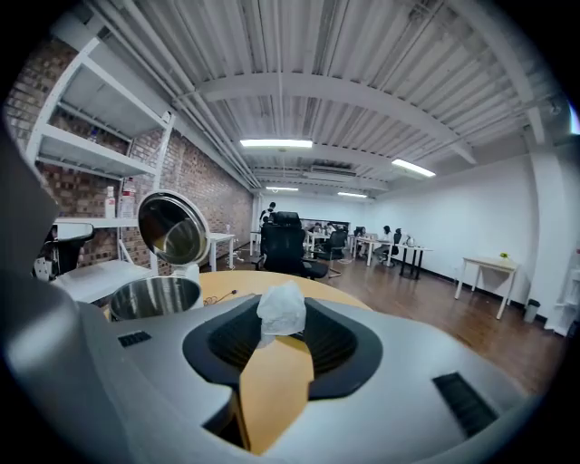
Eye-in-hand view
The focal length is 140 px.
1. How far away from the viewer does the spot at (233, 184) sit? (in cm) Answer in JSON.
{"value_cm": 375.5}
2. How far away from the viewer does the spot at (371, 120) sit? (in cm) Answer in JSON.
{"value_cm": 172.5}
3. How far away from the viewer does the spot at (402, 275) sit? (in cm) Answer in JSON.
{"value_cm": 269.1}
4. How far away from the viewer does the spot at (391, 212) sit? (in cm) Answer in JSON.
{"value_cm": 400.2}
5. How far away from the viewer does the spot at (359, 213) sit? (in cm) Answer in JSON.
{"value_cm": 484.7}
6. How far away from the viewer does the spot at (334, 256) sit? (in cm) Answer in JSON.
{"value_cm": 260.6}
